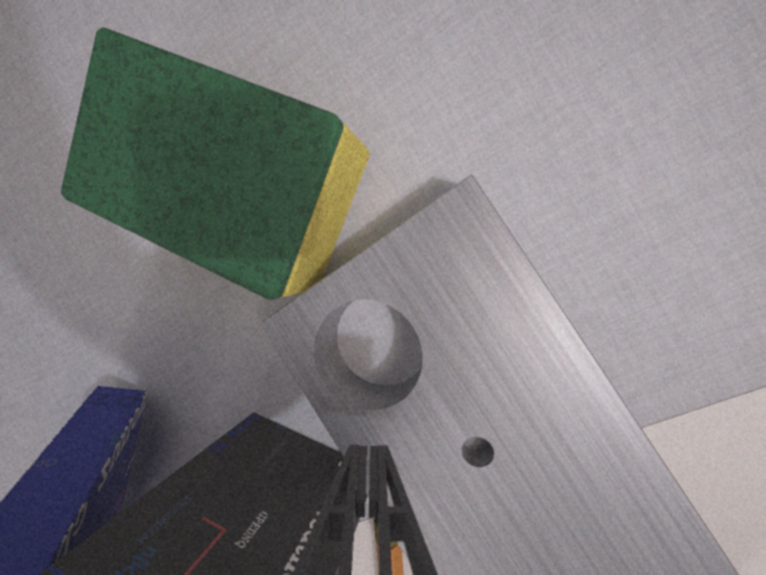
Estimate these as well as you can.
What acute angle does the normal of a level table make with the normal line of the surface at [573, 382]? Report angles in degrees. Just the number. 0
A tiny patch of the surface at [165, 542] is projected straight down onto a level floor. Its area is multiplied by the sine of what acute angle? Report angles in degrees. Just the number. 0
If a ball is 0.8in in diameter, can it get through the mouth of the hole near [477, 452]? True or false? False
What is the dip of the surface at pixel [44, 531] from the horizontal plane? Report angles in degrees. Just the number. 90
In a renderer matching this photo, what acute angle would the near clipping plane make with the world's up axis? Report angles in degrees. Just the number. 76
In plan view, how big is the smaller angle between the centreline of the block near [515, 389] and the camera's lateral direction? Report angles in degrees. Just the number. 56
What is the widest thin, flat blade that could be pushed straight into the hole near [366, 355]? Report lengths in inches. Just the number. 1.5
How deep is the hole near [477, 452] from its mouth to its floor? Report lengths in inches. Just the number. 0.4
